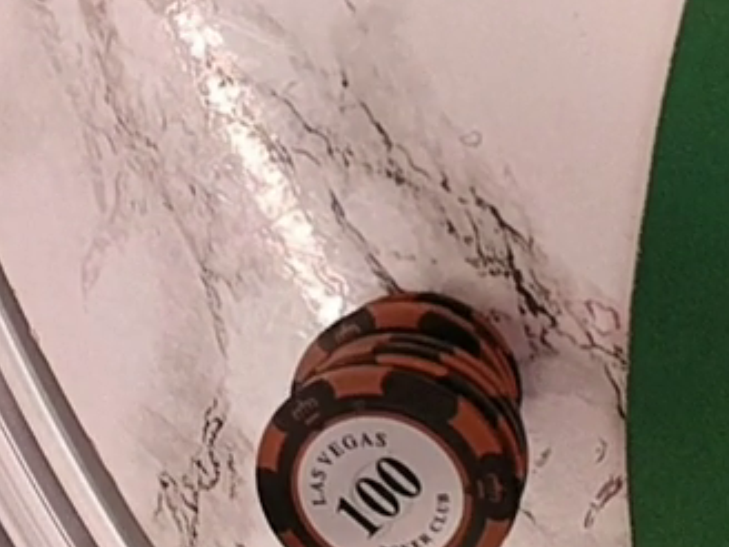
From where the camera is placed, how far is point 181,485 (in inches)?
6.51

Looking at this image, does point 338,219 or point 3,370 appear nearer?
point 338,219

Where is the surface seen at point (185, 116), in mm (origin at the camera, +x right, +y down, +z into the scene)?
(-37, -31, 150)

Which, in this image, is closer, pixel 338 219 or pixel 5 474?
pixel 338 219

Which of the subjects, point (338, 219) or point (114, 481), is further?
point (114, 481)

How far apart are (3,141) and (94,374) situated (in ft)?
0.187

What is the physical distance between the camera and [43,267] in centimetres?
16.4

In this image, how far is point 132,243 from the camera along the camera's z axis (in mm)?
158

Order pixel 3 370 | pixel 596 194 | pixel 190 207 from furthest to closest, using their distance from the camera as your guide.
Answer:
pixel 3 370 → pixel 190 207 → pixel 596 194

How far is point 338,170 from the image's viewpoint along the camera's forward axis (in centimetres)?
14.4

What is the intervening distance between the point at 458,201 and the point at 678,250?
0.041 metres

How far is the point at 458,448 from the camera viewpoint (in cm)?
10.7

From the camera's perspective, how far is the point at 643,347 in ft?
0.437

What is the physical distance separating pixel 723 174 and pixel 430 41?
59 millimetres

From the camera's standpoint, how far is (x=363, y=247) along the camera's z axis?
0.476 feet

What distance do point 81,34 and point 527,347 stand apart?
0.114 m

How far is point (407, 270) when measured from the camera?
0.144 meters

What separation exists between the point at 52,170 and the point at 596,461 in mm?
130

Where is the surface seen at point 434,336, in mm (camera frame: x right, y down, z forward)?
(11, 10, 122)

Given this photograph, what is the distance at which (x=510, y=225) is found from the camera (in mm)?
137

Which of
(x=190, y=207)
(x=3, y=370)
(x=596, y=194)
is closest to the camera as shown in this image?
(x=596, y=194)

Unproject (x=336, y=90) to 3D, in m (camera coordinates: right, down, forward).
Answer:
(-0.006, -0.034, 0.141)

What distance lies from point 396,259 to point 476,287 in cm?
1.6
